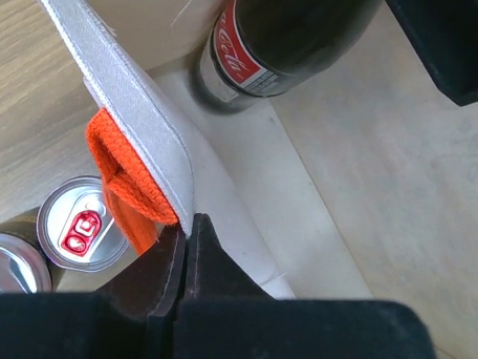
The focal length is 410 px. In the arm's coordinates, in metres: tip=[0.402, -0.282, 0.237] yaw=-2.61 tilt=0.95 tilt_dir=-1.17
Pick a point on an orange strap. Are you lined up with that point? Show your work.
Orange strap: pixel (137, 204)
Where the gripper would land if lowered vertically: (159, 208)
Gap right in the image ~ -0.019 m
Gap up in the image ~ 0.007 m
Image right, in the arm's axes = (cos(yaw), sin(yaw)) = (cos(-2.61), sin(-2.61)) = (-0.862, -0.507)
Image up, in the arm's axes = (-sin(yaw), cos(yaw)) = (0.507, -0.862)
Move = gap right * image right + gap up * image up = -0.019 * (-0.862, -0.507) + 0.007 * (0.507, -0.862) = (0.020, 0.004) m
New position = tip + move = (0.402, -0.282) + (0.020, 0.004) = (0.422, -0.278) m
Distance to move = sqrt(0.020**2 + 0.004**2) = 0.02040 m
Lined up (within 0.02 m)? 0.02040 >= 0.02, so no
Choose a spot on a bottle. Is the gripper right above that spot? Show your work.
Bottle: pixel (307, 1)
Where the gripper would land if lowered vertically: (159, 208)
Gap right in the image ~ 0.046 m
Gap up in the image ~ 0.087 m
Image right, in the arm's axes = (cos(yaw), sin(yaw)) = (cos(-2.61), sin(-2.61)) = (-0.862, -0.507)
Image up, in the arm's axes = (-sin(yaw), cos(yaw)) = (0.507, -0.862)
Move = gap right * image right + gap up * image up = 0.046 * (-0.862, -0.507) + 0.087 * (0.507, -0.862) = (0.004, -0.098) m
New position = tip + move = (0.402, -0.282) + (0.004, -0.098) = (0.406, -0.380) m
Distance to move = sqrt(0.004**2 + (-0.098)**2) = 0.098 m
Lined up (within 0.02 m)? 0.098 >= 0.02, so no
